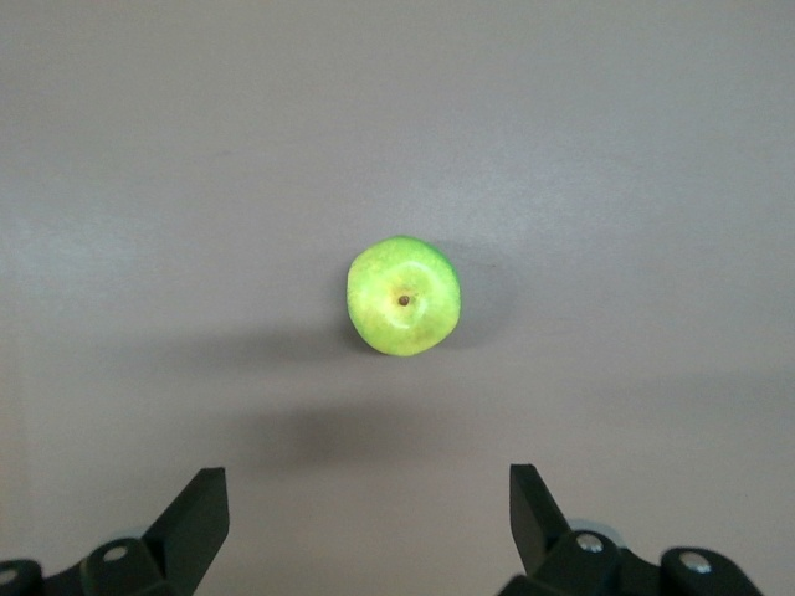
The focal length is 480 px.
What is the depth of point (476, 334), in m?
0.362
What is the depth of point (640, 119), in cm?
34.7
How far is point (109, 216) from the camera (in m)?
0.366
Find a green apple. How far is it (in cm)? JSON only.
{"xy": [404, 291], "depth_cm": 29.8}
